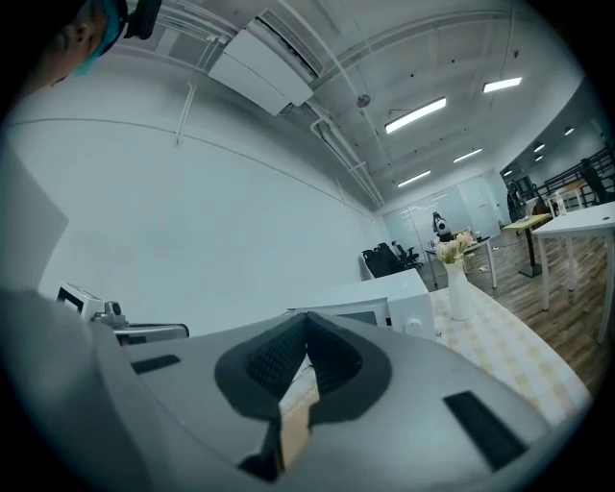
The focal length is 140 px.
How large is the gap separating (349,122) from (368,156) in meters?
1.47

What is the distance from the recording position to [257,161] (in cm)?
112.2

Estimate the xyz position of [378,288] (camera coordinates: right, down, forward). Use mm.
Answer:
(226, 140, 421)

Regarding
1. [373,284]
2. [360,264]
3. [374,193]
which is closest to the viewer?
[373,284]

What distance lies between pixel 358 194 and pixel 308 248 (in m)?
3.55

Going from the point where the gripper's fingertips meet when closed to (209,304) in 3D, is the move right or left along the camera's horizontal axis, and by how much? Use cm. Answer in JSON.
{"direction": "left", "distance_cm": 44.0}

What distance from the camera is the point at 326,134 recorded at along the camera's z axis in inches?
66.21

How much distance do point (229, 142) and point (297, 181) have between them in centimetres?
81.4

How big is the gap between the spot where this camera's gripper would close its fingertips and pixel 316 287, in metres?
1.16

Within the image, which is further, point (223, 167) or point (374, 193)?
point (374, 193)

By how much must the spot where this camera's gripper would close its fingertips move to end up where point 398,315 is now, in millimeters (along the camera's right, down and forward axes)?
(213, 107, 169)

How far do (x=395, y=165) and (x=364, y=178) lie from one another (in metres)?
2.15

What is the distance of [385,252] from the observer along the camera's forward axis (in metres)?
3.71

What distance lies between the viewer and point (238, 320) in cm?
64.4

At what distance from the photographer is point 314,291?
117.7 centimetres

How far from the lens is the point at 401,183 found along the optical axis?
4.23 m

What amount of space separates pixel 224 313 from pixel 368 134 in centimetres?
402.6

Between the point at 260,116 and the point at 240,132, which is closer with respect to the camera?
the point at 240,132

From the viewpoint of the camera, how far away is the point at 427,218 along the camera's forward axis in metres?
3.98

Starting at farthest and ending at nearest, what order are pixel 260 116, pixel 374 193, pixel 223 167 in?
pixel 374 193
pixel 260 116
pixel 223 167

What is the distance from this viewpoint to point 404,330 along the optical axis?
26.5 cm

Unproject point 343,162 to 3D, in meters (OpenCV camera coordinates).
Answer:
(0.662, -1.472, 2.369)

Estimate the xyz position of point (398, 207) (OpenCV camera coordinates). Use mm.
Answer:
(3280, -1346, 4615)

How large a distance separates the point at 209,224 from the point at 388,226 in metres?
5.51

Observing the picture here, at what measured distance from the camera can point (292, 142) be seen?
1.83 meters

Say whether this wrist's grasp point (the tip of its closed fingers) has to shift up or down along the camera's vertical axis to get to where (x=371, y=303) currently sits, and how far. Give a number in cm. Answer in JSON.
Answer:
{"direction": "down", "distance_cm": 9.9}

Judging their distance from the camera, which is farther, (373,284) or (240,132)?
(240,132)
